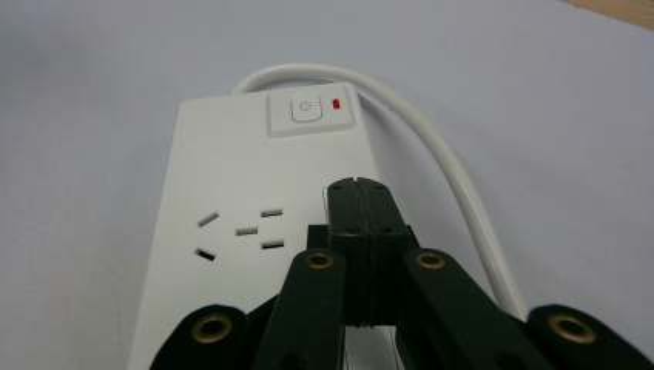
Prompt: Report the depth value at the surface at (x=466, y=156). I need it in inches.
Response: Around 6.5 inches

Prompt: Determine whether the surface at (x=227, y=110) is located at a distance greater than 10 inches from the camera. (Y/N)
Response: N

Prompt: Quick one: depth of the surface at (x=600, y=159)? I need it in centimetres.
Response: Around 16.0 centimetres

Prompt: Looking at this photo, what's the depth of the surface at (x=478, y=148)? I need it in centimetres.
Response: Around 16.7 centimetres

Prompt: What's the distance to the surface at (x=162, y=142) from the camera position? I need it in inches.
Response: Around 7.0 inches

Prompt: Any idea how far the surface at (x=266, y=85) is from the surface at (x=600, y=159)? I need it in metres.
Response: Around 0.179 metres

